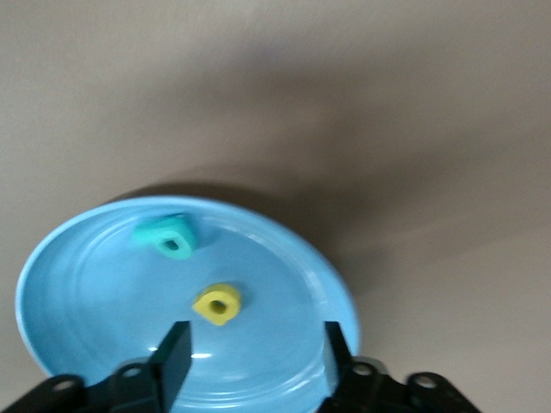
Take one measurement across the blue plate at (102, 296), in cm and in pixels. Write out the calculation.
Real size ~ 18.5 cm
Edges: (16, 305), (352, 305)
Apparent size = 352 - 16 = 336 px
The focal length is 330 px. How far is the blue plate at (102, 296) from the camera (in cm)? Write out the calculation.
Depth = focal length * real size / apparent size = 330 * 18.5 / 336 = 18.2 cm
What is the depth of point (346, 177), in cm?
17.4
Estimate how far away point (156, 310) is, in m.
0.206
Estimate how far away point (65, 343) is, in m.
0.208
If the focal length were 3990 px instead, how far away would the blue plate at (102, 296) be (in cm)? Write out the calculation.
Depth = focal length * real size / apparent size = 3990 * 18.5 / 336 = 219.7 cm
